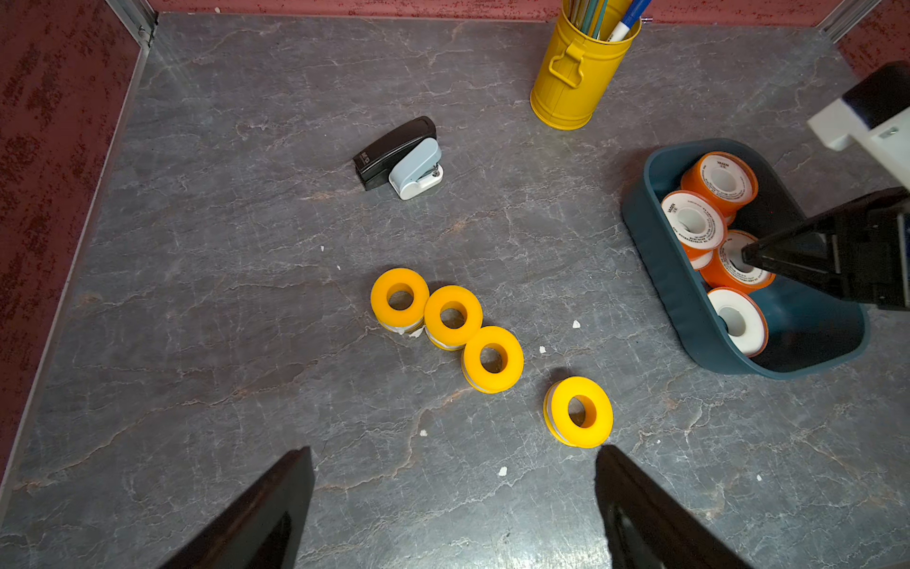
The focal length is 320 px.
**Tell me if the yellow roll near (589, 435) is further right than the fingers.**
yes

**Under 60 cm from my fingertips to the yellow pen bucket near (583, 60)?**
yes

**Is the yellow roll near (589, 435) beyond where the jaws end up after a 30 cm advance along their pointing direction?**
no

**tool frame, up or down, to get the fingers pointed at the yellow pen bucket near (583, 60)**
up

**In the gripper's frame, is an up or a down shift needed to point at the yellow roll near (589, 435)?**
down

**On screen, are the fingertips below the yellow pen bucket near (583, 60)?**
yes

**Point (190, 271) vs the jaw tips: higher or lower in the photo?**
higher

